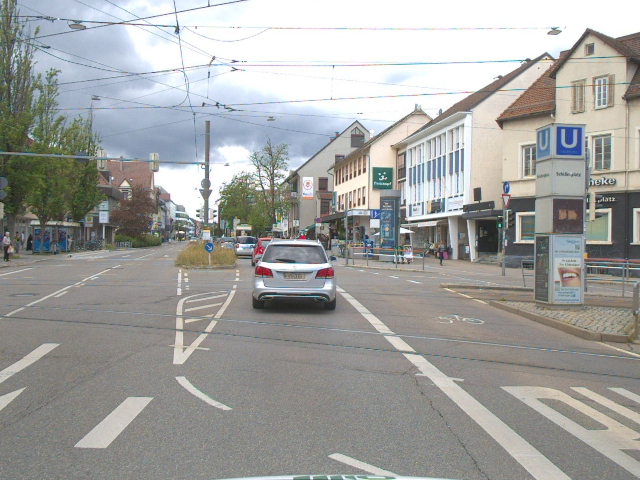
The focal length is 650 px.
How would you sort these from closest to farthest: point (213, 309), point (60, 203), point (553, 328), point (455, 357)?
1. point (455, 357)
2. point (553, 328)
3. point (213, 309)
4. point (60, 203)

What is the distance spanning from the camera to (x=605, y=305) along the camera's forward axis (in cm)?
1612

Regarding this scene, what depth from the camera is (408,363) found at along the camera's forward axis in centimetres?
830

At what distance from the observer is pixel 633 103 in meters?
33.8

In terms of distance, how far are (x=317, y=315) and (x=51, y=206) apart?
43045 mm

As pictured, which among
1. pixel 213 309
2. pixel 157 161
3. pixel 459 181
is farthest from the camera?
pixel 459 181

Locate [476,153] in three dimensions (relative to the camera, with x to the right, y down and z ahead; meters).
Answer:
(11.03, -5.84, 45.66)

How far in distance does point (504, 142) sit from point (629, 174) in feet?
27.0

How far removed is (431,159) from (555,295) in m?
40.1

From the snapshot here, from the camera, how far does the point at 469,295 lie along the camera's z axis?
18190mm

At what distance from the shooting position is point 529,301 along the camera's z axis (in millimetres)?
16729

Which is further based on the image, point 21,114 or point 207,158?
point 21,114

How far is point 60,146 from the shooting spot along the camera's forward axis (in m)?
51.5

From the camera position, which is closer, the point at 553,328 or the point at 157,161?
the point at 553,328

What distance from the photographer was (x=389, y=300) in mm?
16589

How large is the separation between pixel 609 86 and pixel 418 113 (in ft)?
95.2

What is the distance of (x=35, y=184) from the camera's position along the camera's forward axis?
42.0 metres

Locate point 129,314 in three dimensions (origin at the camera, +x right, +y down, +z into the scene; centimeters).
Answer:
(-391, 146, 1324)

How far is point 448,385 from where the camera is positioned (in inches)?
283

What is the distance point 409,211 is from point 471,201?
13614 mm

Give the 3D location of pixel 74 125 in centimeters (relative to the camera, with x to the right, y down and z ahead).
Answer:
(-2401, -1066, 6282)

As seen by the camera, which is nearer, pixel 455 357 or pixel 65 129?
pixel 455 357

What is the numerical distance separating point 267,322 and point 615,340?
6.03 meters
